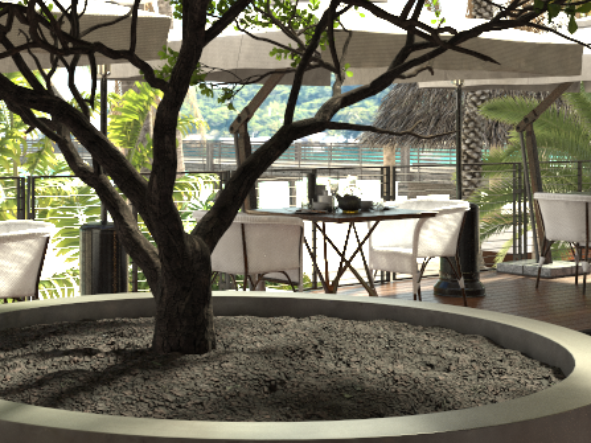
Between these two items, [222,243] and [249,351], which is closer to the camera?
[249,351]

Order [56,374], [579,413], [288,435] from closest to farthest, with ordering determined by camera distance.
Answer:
[288,435] → [579,413] → [56,374]

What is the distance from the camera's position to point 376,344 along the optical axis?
2.69 meters

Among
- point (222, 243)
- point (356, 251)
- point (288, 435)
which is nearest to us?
point (288, 435)

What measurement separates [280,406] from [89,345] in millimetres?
633

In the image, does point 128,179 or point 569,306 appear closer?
point 128,179

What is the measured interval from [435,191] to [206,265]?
4145 centimetres

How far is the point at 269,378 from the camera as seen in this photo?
2.26 m

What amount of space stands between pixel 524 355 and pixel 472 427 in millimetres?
916

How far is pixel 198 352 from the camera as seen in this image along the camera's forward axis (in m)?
2.47

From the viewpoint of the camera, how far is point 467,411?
2.02 m

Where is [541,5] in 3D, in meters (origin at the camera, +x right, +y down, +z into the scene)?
(0.32, -0.28, 1.55)

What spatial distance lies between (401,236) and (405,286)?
123cm

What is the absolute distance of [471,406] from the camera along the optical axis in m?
2.19

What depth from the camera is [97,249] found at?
717cm

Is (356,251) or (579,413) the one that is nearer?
(579,413)

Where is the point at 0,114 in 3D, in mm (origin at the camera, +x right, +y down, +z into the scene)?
(-3714, -1339, 14463)

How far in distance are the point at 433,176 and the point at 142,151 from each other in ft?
92.8

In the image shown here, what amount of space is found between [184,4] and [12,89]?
50 cm

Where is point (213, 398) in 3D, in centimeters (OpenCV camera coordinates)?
(-15, 32, 216)

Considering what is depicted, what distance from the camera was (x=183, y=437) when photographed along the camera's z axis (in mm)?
1811

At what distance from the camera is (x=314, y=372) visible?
2334mm

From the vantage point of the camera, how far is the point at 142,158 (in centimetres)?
1432
